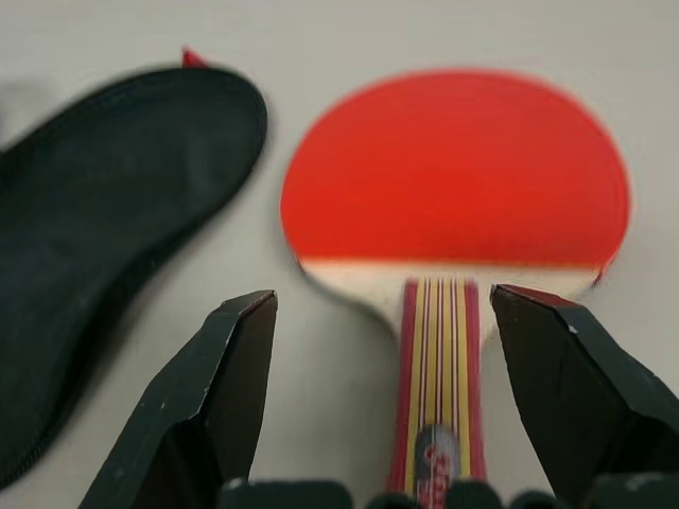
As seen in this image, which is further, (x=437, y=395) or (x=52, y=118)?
(x=52, y=118)

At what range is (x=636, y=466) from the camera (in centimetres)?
6.1

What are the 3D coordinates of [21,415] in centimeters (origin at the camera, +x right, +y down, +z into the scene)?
(-11.1, 5.7, 14.7)

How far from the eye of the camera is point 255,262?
177 millimetres

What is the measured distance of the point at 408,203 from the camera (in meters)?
0.17

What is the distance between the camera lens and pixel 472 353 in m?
0.12

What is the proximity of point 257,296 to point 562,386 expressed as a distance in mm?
62

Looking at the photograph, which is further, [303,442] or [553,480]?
[303,442]

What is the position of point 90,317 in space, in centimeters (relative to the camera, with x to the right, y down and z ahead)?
(-9.9, 2.6, 16.9)

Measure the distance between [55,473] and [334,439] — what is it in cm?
9.4

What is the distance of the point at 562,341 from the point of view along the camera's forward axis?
7.4 cm

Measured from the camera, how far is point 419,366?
12.3cm

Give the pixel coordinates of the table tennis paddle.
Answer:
(456, 203)

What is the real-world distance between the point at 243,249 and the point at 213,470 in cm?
12.5

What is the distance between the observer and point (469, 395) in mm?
115

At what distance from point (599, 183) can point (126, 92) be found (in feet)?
0.89

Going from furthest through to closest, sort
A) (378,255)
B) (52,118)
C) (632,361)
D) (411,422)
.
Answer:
1. (52,118)
2. (378,255)
3. (411,422)
4. (632,361)

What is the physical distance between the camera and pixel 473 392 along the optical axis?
0.12 meters
